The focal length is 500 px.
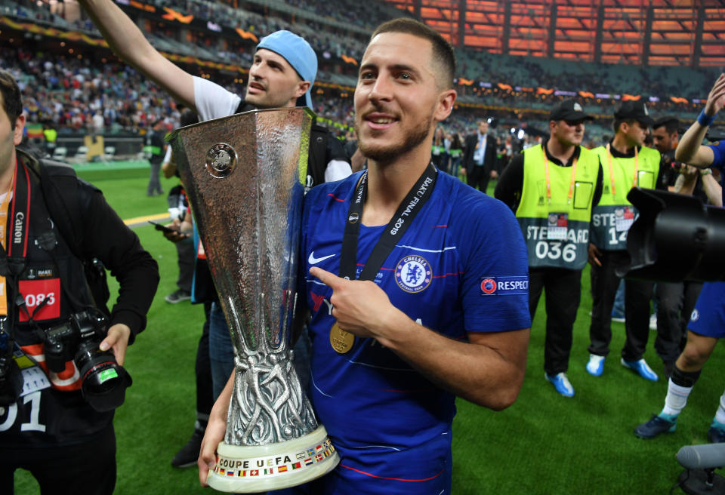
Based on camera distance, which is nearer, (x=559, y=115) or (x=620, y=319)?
(x=559, y=115)

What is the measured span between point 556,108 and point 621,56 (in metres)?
80.5

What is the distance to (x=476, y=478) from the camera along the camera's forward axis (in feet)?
9.13

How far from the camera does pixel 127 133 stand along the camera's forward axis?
20938 millimetres

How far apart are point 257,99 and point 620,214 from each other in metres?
3.08

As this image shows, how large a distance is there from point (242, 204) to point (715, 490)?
1.81 meters

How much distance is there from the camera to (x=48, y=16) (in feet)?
89.5

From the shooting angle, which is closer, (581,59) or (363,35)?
(363,35)

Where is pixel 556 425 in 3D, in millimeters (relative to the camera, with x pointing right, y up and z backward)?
(1324, -1211, -3379)

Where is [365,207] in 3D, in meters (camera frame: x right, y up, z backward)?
(0.01, 0.11, -1.39)

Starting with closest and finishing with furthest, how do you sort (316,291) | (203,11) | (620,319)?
(316,291), (620,319), (203,11)

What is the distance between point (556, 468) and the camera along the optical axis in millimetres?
2895

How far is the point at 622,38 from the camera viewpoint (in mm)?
70812

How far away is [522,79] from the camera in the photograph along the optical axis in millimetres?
64938

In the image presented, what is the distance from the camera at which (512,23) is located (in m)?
71.9

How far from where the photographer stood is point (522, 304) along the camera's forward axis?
3.76ft

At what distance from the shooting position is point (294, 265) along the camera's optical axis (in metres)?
1.23

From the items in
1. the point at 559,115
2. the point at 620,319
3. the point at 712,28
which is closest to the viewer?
the point at 559,115

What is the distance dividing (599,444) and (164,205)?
1046 centimetres

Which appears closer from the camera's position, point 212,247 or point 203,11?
point 212,247

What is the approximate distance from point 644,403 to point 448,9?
7614 cm

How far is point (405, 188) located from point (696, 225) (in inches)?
27.7

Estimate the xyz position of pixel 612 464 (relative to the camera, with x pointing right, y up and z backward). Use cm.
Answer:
(149, -129, -295)
